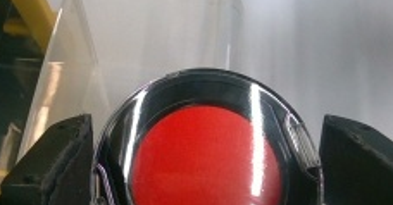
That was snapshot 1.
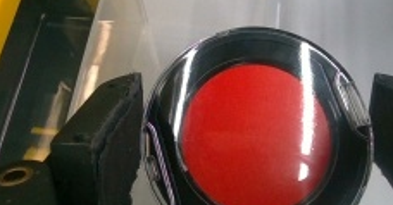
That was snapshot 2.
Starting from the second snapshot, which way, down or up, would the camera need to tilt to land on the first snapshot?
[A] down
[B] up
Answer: [B]
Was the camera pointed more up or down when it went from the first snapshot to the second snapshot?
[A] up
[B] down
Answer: [B]
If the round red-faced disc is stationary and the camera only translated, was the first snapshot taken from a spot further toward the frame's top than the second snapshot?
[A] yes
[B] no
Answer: [A]
